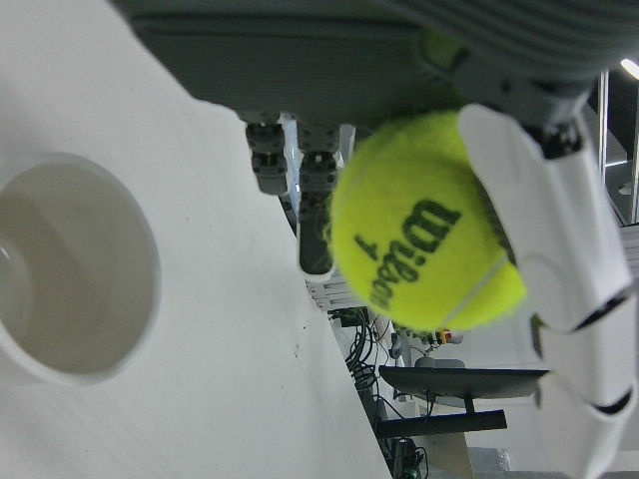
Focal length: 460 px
Input: From where the camera is, is the spot at [604, 43] the more distant one compared to the tennis ball located at [424, 225]? Answer yes or no.
Output: no
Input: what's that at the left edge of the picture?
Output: it's a white cup, seen from above with its open top showing.
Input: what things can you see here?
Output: robot hand, tennis ball, white cup, white table, monitor, cables
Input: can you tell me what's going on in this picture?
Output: a robot hand is holding a yellow-green wilson ball by a white table with a cup on it, with a monitor and messy cables in the background.
Input: Please report the distance between the lens and the spot at [76, 319]. Roughly is fine.
Output: approximately 244 millimetres
